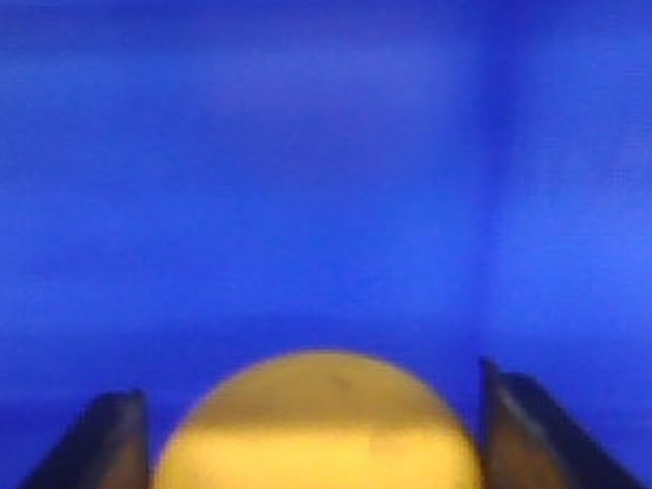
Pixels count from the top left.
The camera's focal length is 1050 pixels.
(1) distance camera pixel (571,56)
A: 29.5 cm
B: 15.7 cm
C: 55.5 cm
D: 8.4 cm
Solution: D: 8.4 cm
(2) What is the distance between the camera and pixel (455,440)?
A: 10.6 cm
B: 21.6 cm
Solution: A: 10.6 cm
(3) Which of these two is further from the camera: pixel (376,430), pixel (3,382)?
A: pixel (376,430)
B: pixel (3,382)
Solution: B: pixel (3,382)
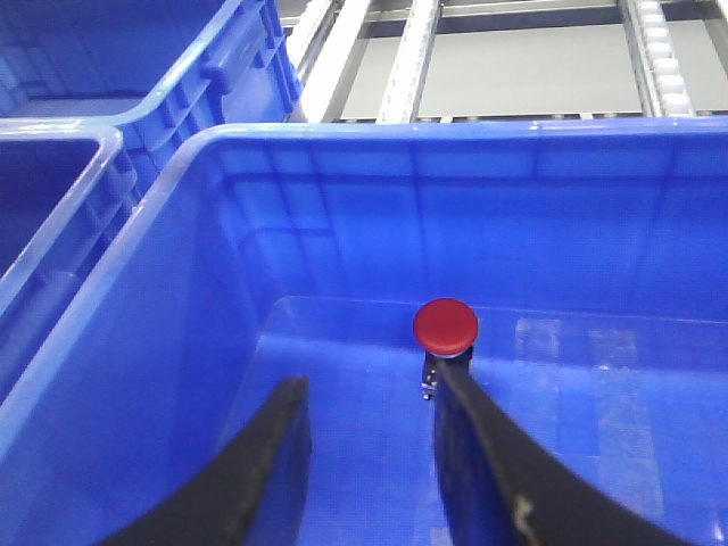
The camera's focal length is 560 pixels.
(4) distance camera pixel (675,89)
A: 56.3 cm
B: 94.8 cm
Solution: A: 56.3 cm
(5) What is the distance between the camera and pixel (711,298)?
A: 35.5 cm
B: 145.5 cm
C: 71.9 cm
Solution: A: 35.5 cm
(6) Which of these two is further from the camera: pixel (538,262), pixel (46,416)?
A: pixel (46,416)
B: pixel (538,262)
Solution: B: pixel (538,262)
